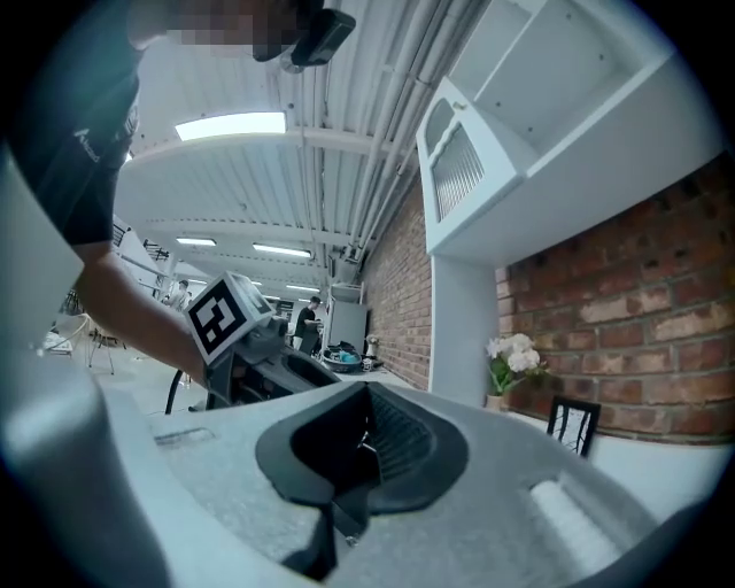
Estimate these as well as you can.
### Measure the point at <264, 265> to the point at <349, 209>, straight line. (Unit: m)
about 2.88m

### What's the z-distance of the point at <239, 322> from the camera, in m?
about 0.13m

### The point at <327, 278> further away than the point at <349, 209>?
yes

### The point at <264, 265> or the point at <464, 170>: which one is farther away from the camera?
the point at <264, 265>

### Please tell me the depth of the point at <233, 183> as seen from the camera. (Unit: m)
about 2.04m

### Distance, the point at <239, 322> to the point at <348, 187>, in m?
about 2.63m

